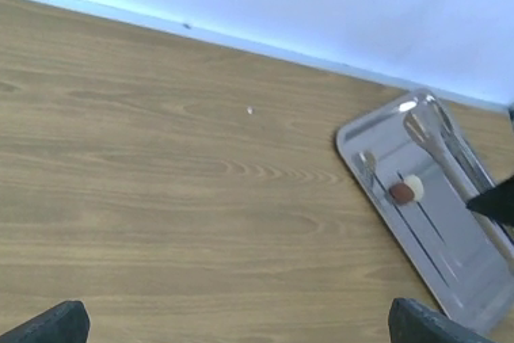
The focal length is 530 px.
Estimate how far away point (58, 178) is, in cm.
53.6
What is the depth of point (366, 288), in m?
0.67
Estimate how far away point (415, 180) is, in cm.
75.0
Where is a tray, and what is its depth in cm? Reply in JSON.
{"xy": [476, 265], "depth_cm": 77.0}
